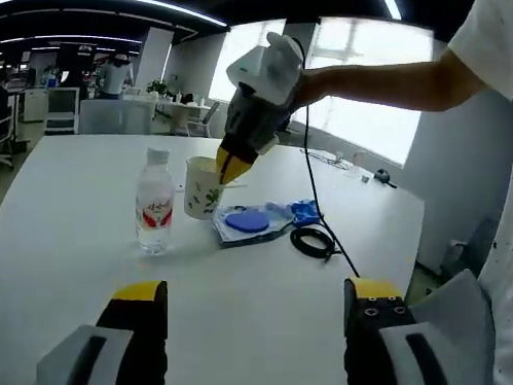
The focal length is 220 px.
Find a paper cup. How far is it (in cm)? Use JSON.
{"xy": [199, 187], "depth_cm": 29.5}
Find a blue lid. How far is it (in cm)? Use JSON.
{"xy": [247, 220], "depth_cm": 48.6}
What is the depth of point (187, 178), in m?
0.302
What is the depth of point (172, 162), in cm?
73.0
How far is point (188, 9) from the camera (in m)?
3.035
